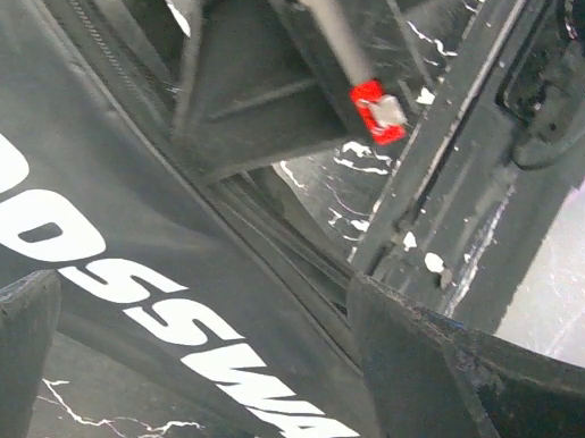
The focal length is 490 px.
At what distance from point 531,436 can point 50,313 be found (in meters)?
0.119

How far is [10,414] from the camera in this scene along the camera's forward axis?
10.5 cm

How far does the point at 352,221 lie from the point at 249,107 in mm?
214

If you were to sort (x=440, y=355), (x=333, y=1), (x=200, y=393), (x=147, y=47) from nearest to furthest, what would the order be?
1. (x=440, y=355)
2. (x=333, y=1)
3. (x=147, y=47)
4. (x=200, y=393)

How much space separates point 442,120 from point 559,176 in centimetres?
12.4

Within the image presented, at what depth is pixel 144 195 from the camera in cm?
19.9

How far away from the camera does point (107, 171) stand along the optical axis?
0.635ft

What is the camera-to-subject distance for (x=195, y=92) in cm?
16.5

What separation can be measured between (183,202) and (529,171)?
1.083 ft

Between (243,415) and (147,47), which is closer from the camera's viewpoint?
(147,47)

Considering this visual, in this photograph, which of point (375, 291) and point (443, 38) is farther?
point (443, 38)

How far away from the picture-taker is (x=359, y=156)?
14.35 inches

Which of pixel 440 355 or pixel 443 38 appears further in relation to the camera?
pixel 443 38

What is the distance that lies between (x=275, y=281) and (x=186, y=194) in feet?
0.181

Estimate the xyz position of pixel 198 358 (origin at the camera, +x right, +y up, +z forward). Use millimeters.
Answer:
(-53, -79, 273)

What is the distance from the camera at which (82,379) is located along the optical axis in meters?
0.301

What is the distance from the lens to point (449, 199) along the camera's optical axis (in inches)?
15.99

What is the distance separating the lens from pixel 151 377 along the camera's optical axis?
307 mm

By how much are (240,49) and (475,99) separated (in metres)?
0.295

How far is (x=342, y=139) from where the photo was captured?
0.159m

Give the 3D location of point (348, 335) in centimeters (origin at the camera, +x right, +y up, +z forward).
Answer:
(2.5, -5.4, 23.4)

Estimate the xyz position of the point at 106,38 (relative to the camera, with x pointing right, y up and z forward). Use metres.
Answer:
(-0.065, 0.063, 0.164)

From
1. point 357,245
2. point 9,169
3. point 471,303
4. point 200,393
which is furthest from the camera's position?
point 471,303
